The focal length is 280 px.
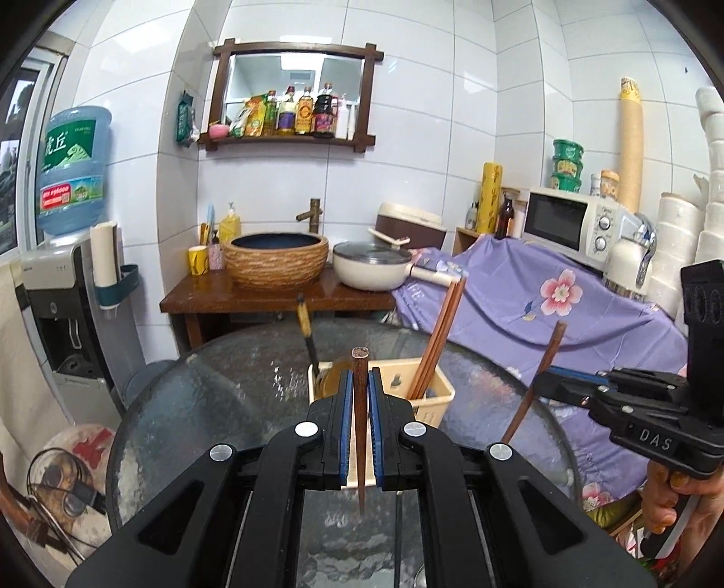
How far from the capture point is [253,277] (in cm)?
83.0

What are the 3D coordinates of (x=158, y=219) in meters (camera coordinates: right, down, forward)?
(-0.660, -0.274, 0.695)

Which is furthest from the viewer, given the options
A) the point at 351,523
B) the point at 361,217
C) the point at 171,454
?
the point at 361,217

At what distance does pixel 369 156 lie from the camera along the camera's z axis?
1.141 m

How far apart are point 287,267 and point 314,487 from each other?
814mm

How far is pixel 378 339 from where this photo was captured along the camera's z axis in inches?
26.24

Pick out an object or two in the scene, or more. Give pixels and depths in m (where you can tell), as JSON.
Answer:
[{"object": "round textured-glass table", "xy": [203, 407]}, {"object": "black-handled utensil", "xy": [305, 329], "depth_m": 0.275}, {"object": "dark brown wooden chopstick", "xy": [360, 407], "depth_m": 0.119}]

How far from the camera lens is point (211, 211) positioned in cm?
104.8

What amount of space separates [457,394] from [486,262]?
756mm

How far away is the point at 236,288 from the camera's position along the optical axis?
2.894 ft

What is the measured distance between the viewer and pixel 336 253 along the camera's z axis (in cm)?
92.9

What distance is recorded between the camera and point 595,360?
56.1cm

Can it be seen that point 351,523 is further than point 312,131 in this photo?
No

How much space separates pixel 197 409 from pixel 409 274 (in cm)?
75.3

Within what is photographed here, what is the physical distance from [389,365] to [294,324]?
0.437m

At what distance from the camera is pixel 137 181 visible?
1.996ft

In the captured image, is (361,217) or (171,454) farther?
(361,217)

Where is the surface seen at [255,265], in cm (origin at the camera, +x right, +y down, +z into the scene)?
(-32.8, -11.9, 80.8)
